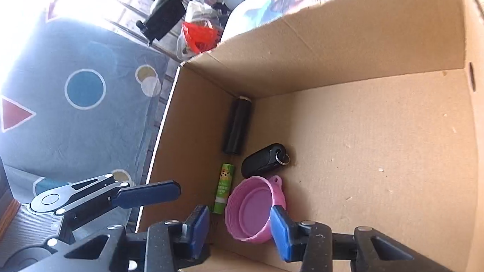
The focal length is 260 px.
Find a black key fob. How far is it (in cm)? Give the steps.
Position in the image: (264, 160)
Edge pixels: (258, 150), (269, 173)
Size in the image = √((269 - 258)² + (173 - 150)²) = 25 px
Real size ≈ 3.0 cm
Depth = focal length · real size / size in the image = 260 · 3.0 / 25 = 31.2 cm
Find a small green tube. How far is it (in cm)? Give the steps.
Position in the image: (222, 186)
Edge pixels: (218, 214), (229, 163)
Size in the image = √((229 - 218)² + (214 - 163)²) = 52 px
Real size ≈ 6.9 cm
Depth = focal length · real size / size in the image = 260 · 6.9 / 52 = 34.5 cm
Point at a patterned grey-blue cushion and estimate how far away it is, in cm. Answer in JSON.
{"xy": [71, 94], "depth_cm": 110.3}
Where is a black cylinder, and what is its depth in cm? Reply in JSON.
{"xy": [237, 127], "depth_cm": 35.2}
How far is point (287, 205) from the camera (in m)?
0.286
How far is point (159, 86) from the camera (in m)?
1.465
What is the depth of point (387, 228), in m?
0.199
